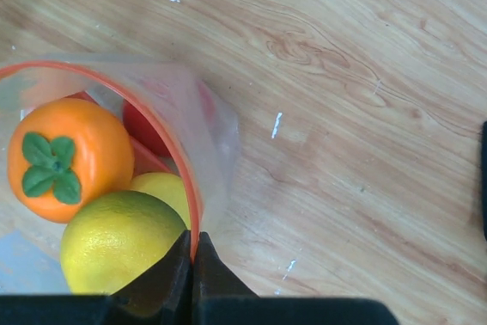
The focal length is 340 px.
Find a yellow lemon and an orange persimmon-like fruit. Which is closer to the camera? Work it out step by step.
Yellow lemon: at (121, 233), depth: about 17.2 cm
Orange persimmon-like fruit: at (70, 150), depth: about 19.4 cm
Depths: 17.2 < 19.4
Closer to the camera: yellow lemon
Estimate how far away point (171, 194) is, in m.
0.216
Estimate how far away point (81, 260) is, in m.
0.174
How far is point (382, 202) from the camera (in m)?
0.333
